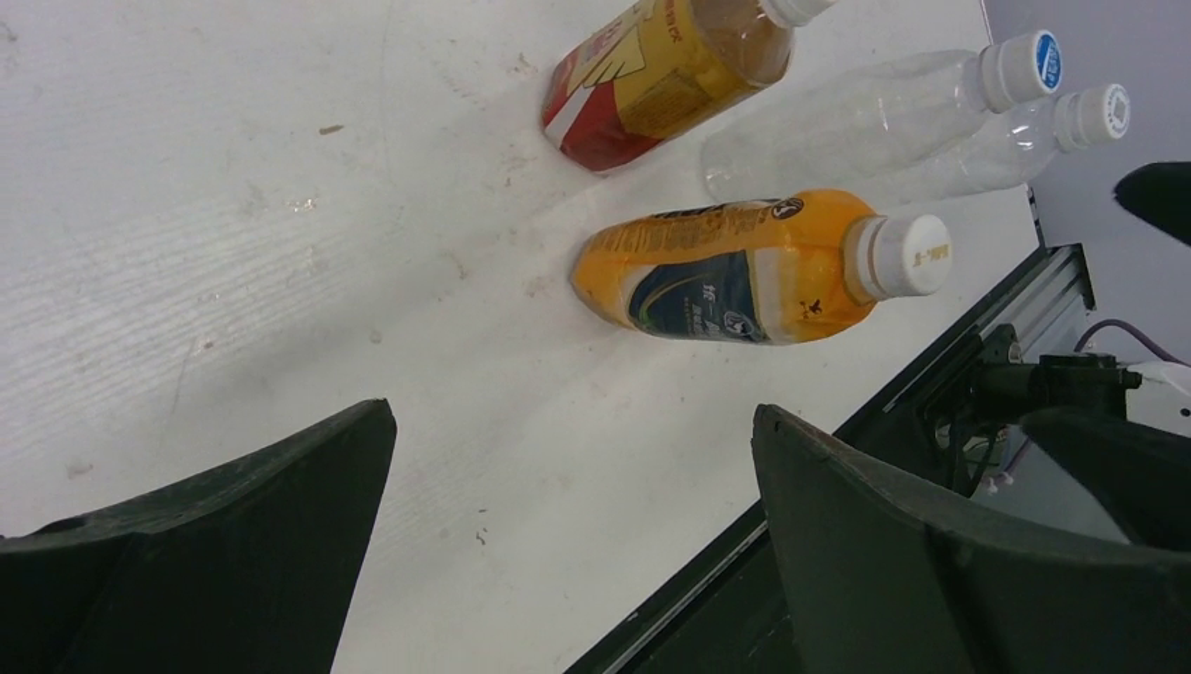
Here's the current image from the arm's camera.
Operator: Moving from the white cap at pixel (1018, 62) to the orange bottle at pixel (759, 273), does the horizontal pixel coordinate increase?
A. no B. yes
Robot: A
Operator: Which would use up more space in a suitcase: the white cap at pixel (1018, 62) or the orange bottle at pixel (759, 273)?
A. the white cap B. the orange bottle
Robot: B
Operator: To list the white cap at pixel (1018, 62) ahead of the orange bottle at pixel (759, 273) when naming things across the image from one edge to the other, which edge, left or right, do you begin at?
A. left B. right
Robot: B
